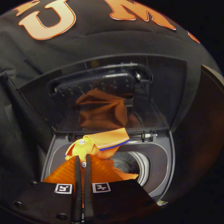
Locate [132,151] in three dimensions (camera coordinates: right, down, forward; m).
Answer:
(0.075, 0.143, 0.306)

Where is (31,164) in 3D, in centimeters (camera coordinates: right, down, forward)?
(-56.6, 45.9, 48.4)

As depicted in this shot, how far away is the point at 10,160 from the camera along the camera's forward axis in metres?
0.329

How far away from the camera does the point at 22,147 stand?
44.8 centimetres

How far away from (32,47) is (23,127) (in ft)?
1.954

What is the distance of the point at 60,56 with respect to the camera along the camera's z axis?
390 mm

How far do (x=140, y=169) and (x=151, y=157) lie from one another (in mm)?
60

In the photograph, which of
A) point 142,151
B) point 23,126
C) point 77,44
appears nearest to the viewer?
point 142,151

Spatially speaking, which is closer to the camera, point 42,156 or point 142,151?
point 142,151

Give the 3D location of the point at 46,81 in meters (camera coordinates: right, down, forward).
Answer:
(-0.116, -0.068, 0.154)

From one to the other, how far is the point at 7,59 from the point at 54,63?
0.344m

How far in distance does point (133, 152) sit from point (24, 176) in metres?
0.770

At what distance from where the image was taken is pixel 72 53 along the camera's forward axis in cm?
38.2

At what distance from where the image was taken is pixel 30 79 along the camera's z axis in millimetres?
447

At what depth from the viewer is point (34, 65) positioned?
16.07 inches

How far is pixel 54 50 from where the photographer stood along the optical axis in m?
0.358

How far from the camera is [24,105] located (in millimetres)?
472

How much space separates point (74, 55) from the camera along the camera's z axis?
39.3 cm

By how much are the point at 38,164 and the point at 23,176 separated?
0.195 m

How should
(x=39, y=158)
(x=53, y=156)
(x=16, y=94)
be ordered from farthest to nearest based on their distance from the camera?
(x=39, y=158), (x=16, y=94), (x=53, y=156)

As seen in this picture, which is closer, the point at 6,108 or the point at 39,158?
the point at 6,108

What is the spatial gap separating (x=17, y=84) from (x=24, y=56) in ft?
0.690

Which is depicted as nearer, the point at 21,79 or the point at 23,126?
the point at 21,79
